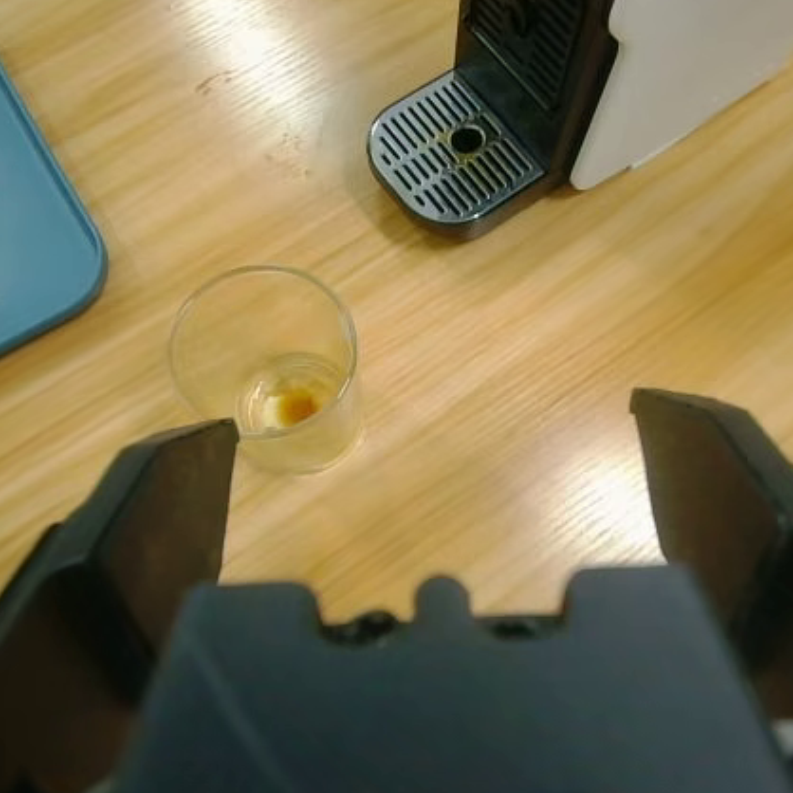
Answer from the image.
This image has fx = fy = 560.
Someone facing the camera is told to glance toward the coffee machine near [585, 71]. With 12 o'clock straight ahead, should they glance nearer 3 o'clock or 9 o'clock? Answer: 9 o'clock
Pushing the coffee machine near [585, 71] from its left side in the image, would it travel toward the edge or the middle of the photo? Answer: the edge
